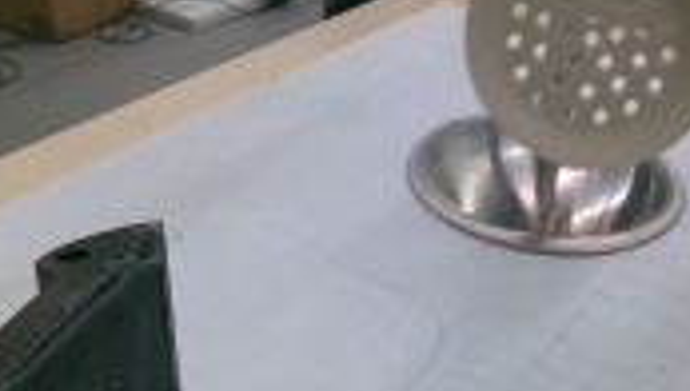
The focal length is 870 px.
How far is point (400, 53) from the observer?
603 mm

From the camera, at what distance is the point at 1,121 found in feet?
6.000

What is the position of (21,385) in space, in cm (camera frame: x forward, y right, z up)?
(6.9, -2.5, -1.5)

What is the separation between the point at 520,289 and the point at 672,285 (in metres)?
0.072

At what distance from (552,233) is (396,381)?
0.128 meters

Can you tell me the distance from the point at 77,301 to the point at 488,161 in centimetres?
40.3

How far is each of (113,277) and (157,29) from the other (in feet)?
7.447

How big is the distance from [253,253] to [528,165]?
0.158 metres

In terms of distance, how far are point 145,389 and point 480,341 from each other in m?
0.273

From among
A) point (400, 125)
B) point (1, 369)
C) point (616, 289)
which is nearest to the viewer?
point (1, 369)

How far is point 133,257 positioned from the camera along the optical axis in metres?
0.093

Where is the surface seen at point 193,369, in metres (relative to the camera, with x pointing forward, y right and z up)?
(0.336, -0.057, -0.067)

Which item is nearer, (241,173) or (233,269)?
(233,269)

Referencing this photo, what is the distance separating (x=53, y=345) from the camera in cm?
7.4

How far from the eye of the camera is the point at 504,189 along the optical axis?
44.5 cm

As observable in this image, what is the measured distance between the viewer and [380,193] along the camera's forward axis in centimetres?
45.4

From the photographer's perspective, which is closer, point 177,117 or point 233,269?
point 233,269

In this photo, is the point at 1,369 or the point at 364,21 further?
the point at 364,21

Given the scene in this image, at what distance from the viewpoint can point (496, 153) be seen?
0.473m

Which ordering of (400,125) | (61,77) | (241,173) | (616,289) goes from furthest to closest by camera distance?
(61,77) > (400,125) > (241,173) > (616,289)

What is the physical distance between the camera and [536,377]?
1.090 feet

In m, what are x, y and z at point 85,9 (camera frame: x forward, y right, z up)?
(2.214, -0.633, 0.456)

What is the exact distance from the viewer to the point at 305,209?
440mm
